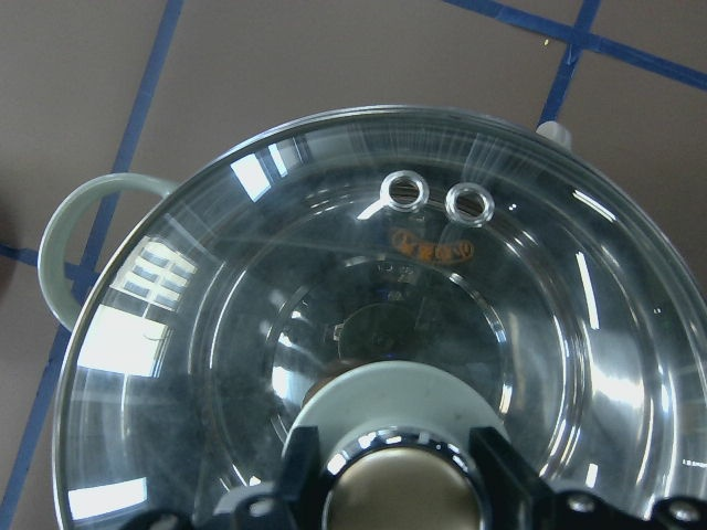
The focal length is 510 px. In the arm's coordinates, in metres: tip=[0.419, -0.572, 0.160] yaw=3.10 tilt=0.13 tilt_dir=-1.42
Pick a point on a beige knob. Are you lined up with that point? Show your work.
Beige knob: at (405, 488)
Going straight down, the gripper lands at: (394, 453)
Offset right in the image: about 0.001 m
Offset up in the image: about 0.005 m (measured parallel to the ground, though from here the point appears below the landing spot)
Image right, in the arm's axes = (cos(yaw), sin(yaw)) = (cos(3.10), sin(3.10)) = (-0.999, 0.042)
Image up, in the arm's axes = (-sin(yaw), cos(yaw)) = (-0.042, -0.999)
Move = offset right * image right + offset up * image up = 0.001 * (-0.999, 0.042) + 0.005 * (-0.042, -0.999) = (-0.001, -0.005) m
Target = tip + move = (0.419, -0.572) + (-0.001, -0.005) = (0.418, -0.577) m
Distance to move = sqrt((-0.001)^2 + (-0.005)^2) = 0.005 m
Lined up (within 0.02 m)? 0.005 < 0.02, so yes
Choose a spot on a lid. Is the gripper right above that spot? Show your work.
Lid: at (440, 237)
Going straight down, the gripper lands at: (394, 453)
Offset right in the image: about 0.025 m
Offset up in the image: about 0.074 m
Image right, in the arm's axes = (cos(yaw), sin(yaw)) = (cos(3.10), sin(3.10)) = (-0.999, 0.042)
Image up, in the arm's axes = (-sin(yaw), cos(yaw)) = (-0.042, -0.999)
Move = offset right * image right + offset up * image up = 0.025 * (-0.999, 0.042) + 0.074 * (-0.042, -0.999) = (-0.028, -0.073) m
Target = tip + move = (0.419, -0.572) + (-0.028, -0.073) = (0.391, -0.645) m
Distance to move = sqrt((-0.028)^2 + (-0.073)^2) = 0.078 m
Lined up (within 0.02 m)? 0.078 >= 0.02, so no
